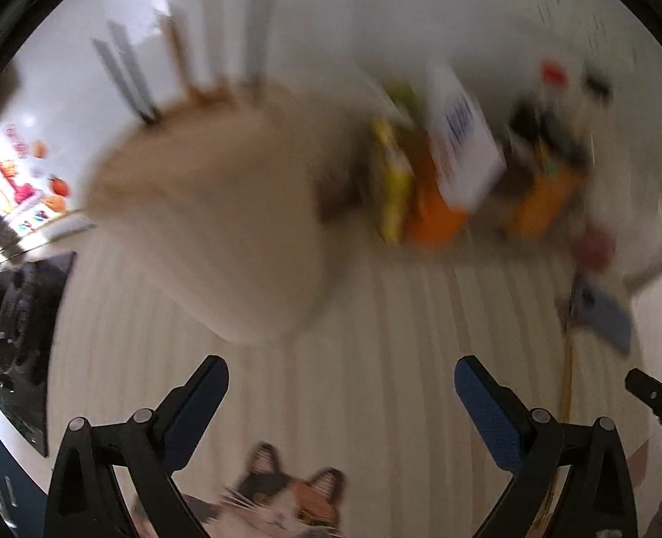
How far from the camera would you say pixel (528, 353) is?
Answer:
0.251 m.
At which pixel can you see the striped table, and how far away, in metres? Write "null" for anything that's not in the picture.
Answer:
(383, 331), 0.273 m
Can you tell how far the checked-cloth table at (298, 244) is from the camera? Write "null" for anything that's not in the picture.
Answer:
null
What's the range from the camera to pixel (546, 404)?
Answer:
0.223 m.
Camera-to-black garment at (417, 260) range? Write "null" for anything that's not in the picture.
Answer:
null
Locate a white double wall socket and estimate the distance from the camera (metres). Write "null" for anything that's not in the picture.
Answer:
null
